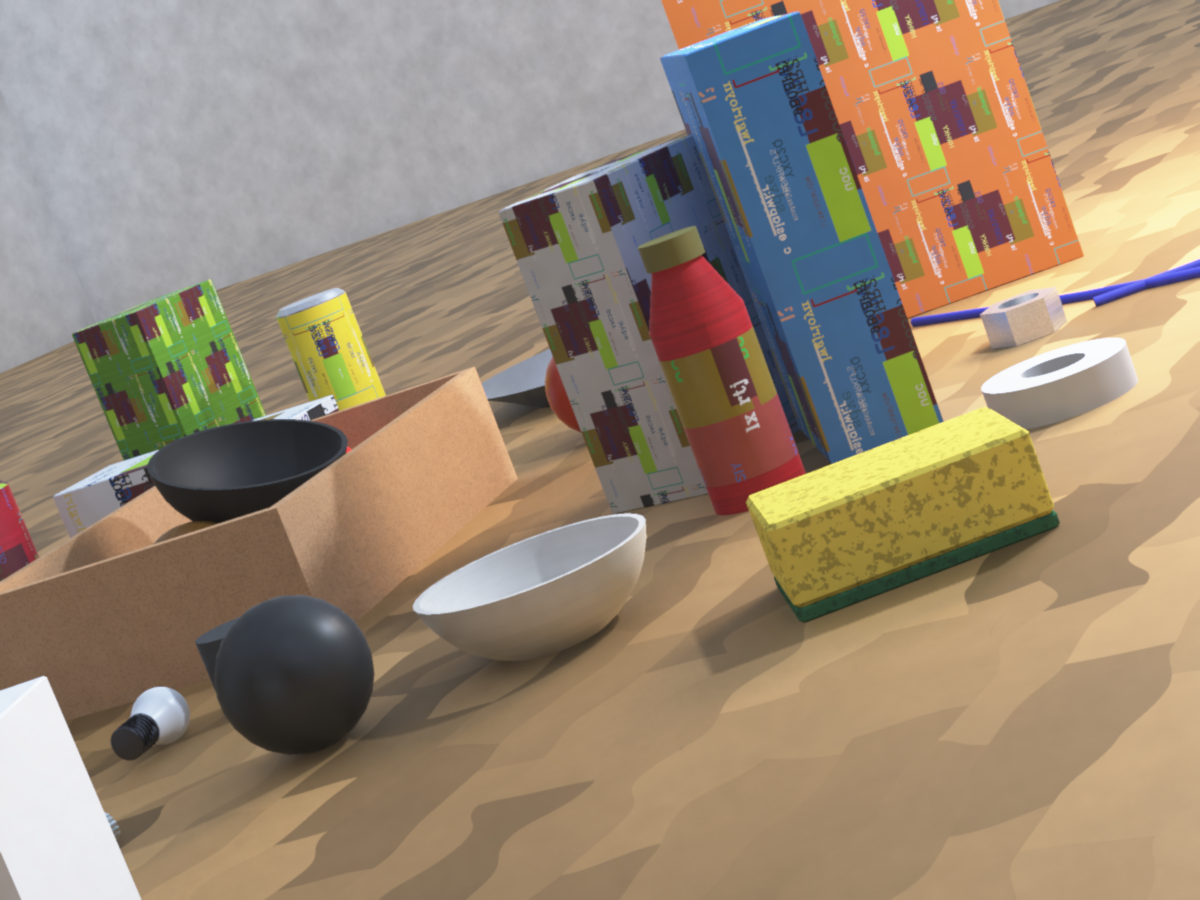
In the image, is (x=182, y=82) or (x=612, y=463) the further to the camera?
(x=182, y=82)

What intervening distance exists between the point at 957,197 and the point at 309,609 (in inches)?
26.14

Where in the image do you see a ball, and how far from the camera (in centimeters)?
(294, 674), 96.0 centimeters

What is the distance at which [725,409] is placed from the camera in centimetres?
112.9

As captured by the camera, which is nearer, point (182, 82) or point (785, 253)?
point (785, 253)

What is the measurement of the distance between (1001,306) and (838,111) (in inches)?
9.11

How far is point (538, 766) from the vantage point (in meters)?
0.856

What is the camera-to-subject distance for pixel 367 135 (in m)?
5.160

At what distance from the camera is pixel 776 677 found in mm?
855

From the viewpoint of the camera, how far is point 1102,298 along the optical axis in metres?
1.315

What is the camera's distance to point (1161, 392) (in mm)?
1065

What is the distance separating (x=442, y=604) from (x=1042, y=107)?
5.375 ft

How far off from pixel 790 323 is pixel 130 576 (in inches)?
14.28

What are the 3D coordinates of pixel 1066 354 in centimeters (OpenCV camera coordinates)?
(22.2, -4.5, 112.5)

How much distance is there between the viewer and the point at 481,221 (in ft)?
14.022

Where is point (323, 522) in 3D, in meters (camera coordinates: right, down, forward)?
(-0.143, 0.037, 1.222)

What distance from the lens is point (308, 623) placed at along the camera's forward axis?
97.0 cm

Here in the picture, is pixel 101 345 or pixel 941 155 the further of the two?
pixel 101 345
